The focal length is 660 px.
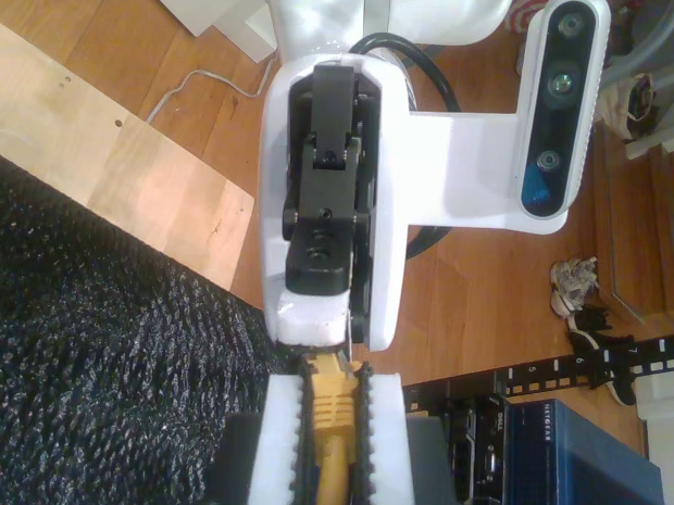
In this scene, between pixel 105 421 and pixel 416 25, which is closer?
pixel 416 25

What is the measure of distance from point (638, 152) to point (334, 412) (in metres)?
4.80

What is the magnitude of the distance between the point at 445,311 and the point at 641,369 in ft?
7.74

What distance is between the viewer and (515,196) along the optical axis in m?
0.29

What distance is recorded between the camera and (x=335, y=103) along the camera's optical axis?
0.650ft

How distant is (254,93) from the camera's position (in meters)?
2.30

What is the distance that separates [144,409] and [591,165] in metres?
4.25

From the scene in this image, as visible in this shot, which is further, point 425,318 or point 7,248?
point 425,318

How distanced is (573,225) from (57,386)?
161.31 inches

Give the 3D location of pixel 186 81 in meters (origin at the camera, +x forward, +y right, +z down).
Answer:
(2.113, -0.478, -0.543)

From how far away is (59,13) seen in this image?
1.83 m

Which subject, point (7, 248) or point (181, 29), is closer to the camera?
point (7, 248)

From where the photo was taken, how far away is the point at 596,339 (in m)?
3.93

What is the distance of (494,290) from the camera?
327.2cm

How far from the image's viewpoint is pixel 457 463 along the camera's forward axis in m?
0.63

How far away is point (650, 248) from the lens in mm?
4379

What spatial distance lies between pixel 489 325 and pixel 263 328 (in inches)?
103.34

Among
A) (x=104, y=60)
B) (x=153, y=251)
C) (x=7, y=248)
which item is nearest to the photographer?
(x=7, y=248)

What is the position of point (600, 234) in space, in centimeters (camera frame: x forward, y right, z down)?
(419.7, 166.4, -11.7)

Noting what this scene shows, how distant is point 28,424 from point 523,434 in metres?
0.41

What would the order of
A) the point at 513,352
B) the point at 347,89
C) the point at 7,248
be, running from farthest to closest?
the point at 513,352
the point at 7,248
the point at 347,89

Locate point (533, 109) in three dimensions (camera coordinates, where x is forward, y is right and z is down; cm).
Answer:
(26.9, 7.9, -5.8)

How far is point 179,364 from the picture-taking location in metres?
0.60
